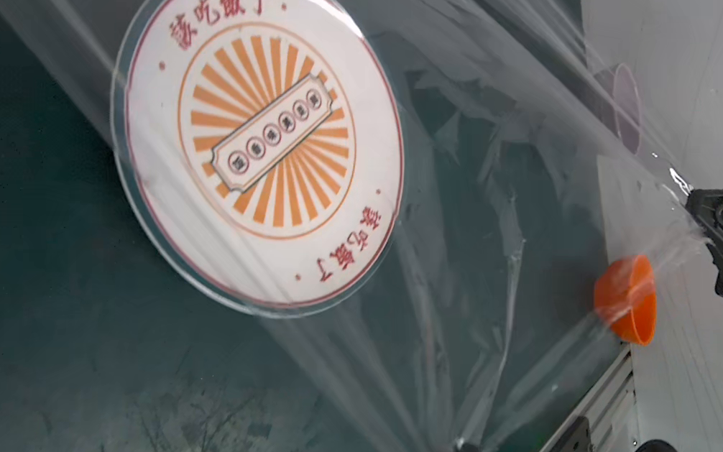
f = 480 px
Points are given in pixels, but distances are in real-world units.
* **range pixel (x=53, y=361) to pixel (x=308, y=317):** 12 centimeters.
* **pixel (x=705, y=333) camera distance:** 61 centimeters.
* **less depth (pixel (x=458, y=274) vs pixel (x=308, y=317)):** Pixel (x=308, y=317).
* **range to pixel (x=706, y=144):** 57 centimeters.
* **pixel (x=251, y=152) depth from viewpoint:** 27 centimeters.
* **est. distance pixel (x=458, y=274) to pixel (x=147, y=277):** 24 centimeters.
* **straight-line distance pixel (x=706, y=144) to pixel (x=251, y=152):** 60 centimeters.
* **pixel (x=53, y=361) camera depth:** 22 centimeters.
